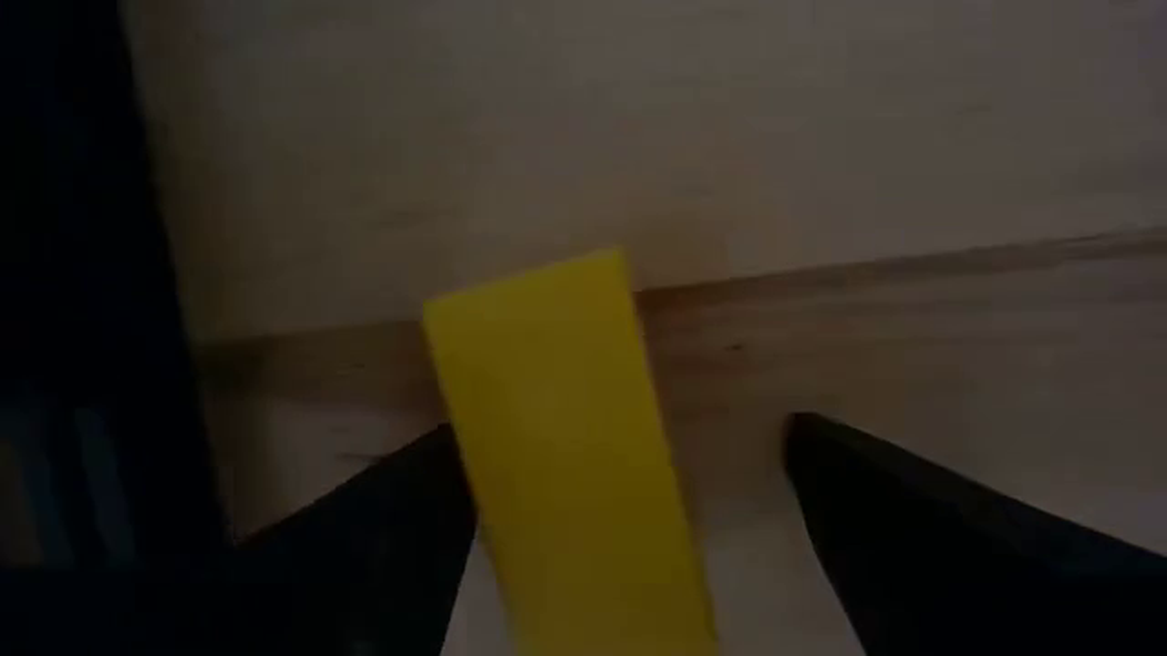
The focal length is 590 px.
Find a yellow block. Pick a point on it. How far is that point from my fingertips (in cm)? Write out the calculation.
Where the fingertips would meet: at (642, 436), depth ~ 11.0 cm
Yellow block: at (540, 361), depth ~ 8.1 cm
Ahead = object depth - fingertip depth = 8.1 - 11.0 = -2.9 cm
Right of the fingertips ~ -1.6 cm
Down from the fingertips ~ -1.5 cm
Distance = sqrt(ahead**2 + right**2 + down**2) = sqrt((-2.9)**2 + (-1.6)**2 + (-1.5)**2) = 3.6 cm
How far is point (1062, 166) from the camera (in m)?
0.098
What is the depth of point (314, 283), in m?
0.113
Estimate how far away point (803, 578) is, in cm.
11.3
